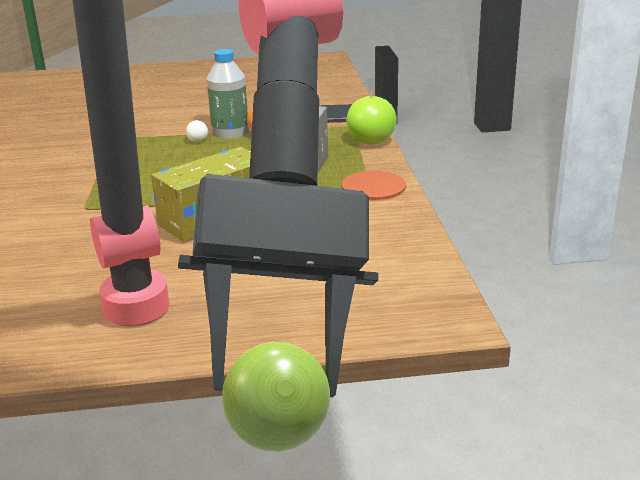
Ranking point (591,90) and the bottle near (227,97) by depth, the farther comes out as point (591,90).
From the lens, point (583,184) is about 2.38 m away.
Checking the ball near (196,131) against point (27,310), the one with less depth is point (27,310).
